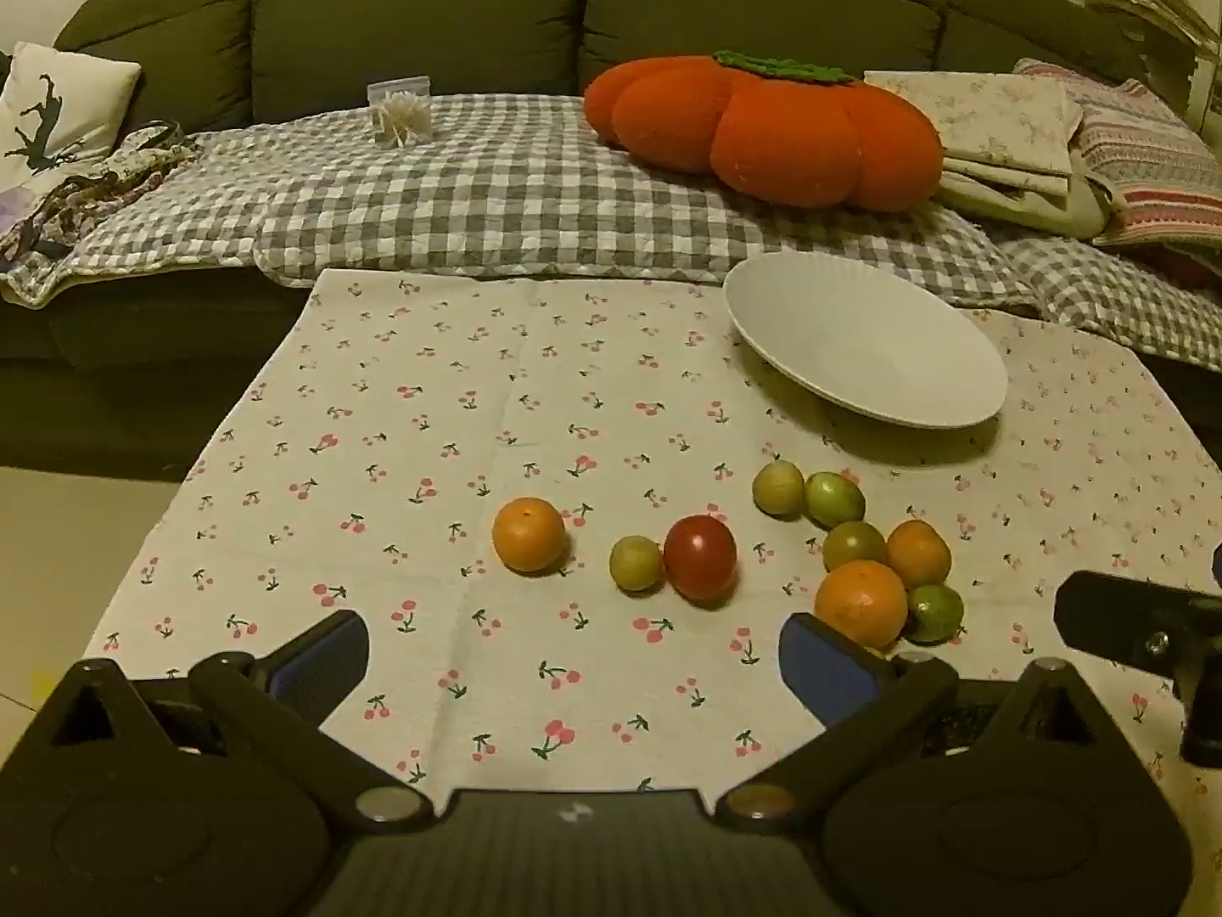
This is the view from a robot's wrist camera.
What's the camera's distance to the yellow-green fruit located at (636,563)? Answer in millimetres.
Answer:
275 millimetres
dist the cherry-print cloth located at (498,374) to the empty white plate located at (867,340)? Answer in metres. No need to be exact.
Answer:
0.27 metres
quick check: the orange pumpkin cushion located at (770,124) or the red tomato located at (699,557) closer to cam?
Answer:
The red tomato
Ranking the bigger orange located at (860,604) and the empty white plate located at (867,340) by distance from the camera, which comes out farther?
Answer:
The empty white plate
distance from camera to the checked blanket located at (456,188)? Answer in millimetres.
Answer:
496 millimetres
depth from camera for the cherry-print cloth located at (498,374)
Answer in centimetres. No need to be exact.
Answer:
40 centimetres
